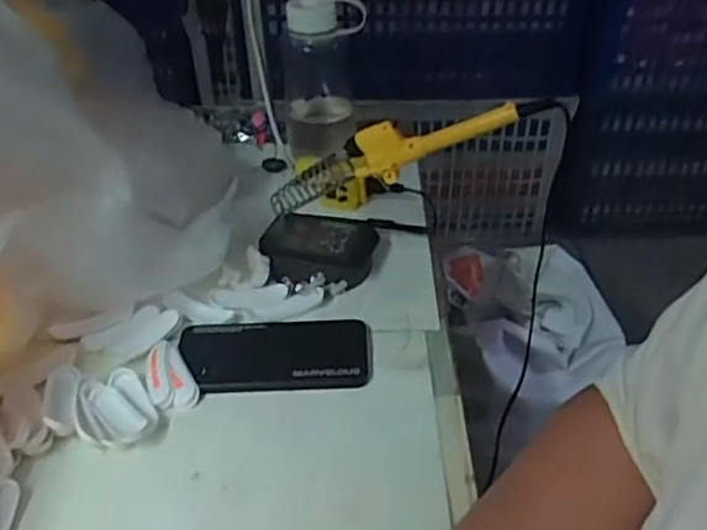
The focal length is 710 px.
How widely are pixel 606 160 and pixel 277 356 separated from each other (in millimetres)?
1293

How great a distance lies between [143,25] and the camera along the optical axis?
1.99m

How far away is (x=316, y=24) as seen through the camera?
73.8 cm

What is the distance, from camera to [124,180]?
584 mm

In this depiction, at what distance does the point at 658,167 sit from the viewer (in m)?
1.67

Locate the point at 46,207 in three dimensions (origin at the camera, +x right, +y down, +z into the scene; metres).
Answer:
(-0.227, -0.043, 0.538)

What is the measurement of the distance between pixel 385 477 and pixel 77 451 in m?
0.22

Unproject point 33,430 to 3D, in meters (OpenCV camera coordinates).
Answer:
(-0.230, 0.119, 0.522)

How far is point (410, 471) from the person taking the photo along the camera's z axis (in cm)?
51.5

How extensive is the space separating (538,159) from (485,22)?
0.38 meters

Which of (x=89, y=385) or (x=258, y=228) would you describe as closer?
(x=89, y=385)

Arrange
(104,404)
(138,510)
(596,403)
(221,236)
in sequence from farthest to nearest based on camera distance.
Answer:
(221,236)
(104,404)
(138,510)
(596,403)

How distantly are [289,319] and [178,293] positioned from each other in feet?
0.35

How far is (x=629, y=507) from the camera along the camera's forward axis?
1.158ft

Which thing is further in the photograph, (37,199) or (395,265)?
(395,265)

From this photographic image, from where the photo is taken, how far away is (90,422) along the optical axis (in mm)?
536

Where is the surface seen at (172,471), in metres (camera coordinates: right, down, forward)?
(-0.128, 0.146, 0.509)

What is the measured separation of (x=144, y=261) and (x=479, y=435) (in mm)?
512

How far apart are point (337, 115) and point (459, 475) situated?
465mm

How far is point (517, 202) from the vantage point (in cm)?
169.2

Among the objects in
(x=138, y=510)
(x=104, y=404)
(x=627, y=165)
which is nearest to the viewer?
(x=138, y=510)

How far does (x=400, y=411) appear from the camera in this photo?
0.56 m

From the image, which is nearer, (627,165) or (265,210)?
(265,210)
